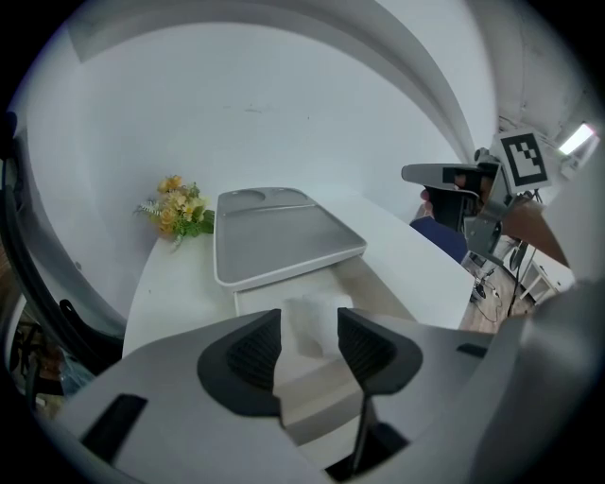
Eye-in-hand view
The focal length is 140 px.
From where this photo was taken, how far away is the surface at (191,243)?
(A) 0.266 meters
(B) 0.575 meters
(A) 0.266 meters

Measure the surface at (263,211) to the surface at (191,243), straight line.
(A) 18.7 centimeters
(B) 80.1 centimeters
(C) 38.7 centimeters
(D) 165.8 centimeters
(A) 18.7 centimeters

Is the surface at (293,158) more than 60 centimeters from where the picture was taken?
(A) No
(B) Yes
(A) No

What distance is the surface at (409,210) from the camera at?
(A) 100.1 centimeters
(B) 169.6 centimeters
(A) 100.1 centimeters

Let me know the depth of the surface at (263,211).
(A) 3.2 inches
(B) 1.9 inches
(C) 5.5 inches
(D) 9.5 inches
(D) 9.5 inches

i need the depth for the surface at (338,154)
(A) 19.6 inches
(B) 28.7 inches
(A) 19.6 inches

